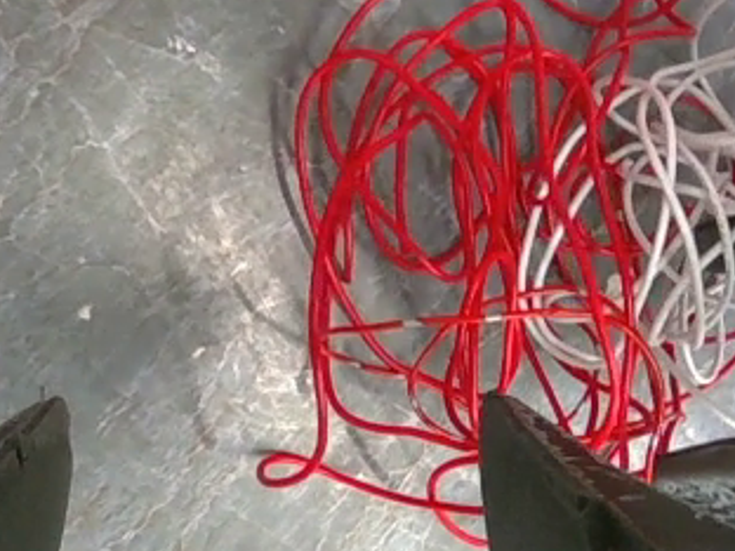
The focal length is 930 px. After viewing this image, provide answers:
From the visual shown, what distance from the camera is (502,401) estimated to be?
0.148 metres

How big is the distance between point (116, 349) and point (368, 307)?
0.192 feet

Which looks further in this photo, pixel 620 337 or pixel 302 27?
pixel 620 337

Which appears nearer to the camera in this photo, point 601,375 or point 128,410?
point 128,410

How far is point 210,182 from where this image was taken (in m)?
0.193

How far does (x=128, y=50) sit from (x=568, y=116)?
0.335 ft

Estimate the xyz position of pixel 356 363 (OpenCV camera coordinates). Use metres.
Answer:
(-0.003, 0.020, 0.214)

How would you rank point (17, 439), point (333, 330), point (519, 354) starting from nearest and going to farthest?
1. point (17, 439)
2. point (333, 330)
3. point (519, 354)

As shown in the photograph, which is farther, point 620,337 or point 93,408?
point 620,337

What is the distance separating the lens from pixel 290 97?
0.199 metres

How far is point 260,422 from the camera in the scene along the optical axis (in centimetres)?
20.5

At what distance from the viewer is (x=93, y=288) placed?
184 mm

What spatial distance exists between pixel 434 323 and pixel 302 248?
0.037 metres

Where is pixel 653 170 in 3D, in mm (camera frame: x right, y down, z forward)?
(68, -25, 228)

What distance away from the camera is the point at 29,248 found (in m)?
0.178

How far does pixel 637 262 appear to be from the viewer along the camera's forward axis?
235 mm

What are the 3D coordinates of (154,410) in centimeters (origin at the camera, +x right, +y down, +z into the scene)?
(-4.6, 2.9, 19.3)

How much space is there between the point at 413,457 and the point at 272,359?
0.046m

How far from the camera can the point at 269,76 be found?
0.196 meters

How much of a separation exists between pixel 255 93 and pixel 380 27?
33mm

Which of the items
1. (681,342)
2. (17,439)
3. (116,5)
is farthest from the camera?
(681,342)

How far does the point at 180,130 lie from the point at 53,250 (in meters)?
0.036

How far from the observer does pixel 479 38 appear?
218 mm
